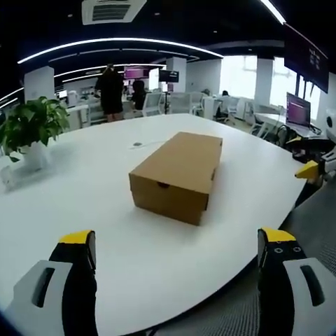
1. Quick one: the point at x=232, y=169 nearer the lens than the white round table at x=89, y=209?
no
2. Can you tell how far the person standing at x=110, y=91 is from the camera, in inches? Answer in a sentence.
Looking through the camera, the person standing at x=110, y=91 is about 93.7 in away.
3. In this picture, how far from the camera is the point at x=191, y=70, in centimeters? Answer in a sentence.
Looking through the camera, the point at x=191, y=70 is about 612.5 cm away.
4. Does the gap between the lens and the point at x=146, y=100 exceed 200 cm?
yes
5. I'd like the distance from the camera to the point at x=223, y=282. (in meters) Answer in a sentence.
The point at x=223, y=282 sits 0.172 m from the camera.
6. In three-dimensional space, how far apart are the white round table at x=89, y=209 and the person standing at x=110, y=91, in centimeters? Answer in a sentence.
The actual distance between the white round table at x=89, y=209 and the person standing at x=110, y=91 is close to 273.4 cm.
